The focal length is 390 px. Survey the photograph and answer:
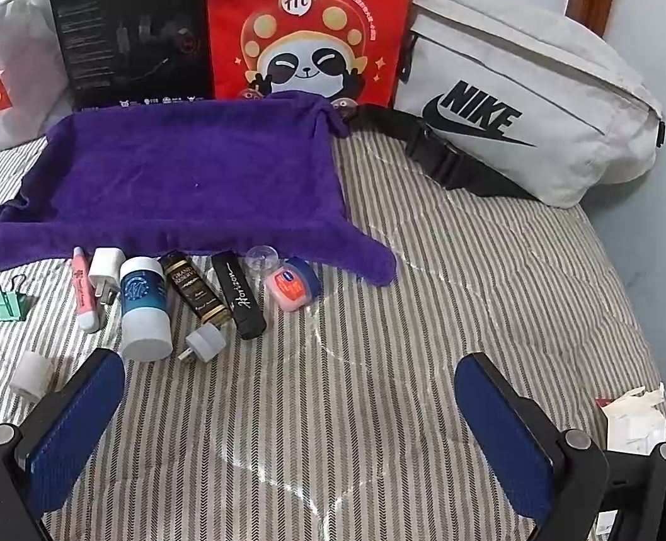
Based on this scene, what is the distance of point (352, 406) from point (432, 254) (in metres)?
0.161

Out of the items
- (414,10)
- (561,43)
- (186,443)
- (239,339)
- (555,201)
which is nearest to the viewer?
(186,443)

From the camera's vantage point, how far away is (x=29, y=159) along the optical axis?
0.388 metres

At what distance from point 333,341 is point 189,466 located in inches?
5.41

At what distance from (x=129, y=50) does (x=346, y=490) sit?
20.26 inches

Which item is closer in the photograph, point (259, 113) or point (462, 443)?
point (462, 443)

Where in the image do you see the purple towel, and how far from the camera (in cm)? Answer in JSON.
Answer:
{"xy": [188, 186], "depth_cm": 36.6}

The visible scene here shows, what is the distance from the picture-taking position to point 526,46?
316 mm

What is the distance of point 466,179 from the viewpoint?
1.321ft

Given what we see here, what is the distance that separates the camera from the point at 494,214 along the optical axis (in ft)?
1.297

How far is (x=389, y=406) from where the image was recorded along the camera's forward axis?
0.848 ft

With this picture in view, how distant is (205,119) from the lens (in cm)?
41.7

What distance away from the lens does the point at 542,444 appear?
0.069 m

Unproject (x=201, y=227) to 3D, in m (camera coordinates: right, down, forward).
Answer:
(-0.104, -0.034, 0.293)

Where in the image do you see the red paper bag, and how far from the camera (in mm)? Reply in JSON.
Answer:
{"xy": [311, 3], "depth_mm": 353}

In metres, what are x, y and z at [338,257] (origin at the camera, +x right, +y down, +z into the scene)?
(0.005, -0.011, 0.317)

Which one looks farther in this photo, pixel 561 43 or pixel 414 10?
pixel 414 10

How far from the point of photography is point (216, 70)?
0.407 meters
